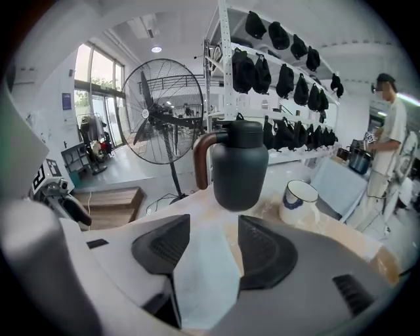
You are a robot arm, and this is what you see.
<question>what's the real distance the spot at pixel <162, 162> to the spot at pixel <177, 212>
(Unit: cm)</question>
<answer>63.7 cm</answer>
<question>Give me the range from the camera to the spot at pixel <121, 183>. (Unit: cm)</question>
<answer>114.1 cm</answer>
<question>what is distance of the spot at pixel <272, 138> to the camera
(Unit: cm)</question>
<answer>57.8 cm</answer>
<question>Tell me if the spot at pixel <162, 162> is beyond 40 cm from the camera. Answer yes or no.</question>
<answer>yes</answer>
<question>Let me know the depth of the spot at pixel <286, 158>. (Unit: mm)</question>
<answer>812 mm</answer>
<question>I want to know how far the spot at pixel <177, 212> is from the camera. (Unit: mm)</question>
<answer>250 mm</answer>
